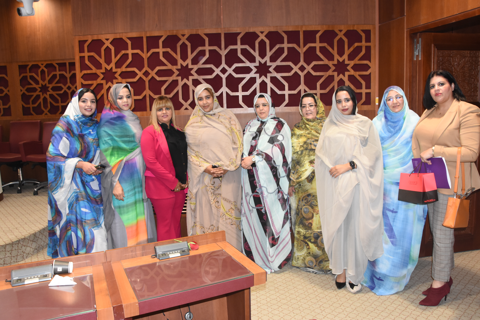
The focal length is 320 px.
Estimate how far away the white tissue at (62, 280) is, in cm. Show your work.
Edge pixels: (48, 284), (76, 283)
True size ~ 12.2 cm
Size in the image = sqrt((76 - 48)**2 + (284 - 283)**2) = 28 px
Distance from the camera = focal length * true size / size in the image = 320 * 12.2 / 28 = 139.4 cm
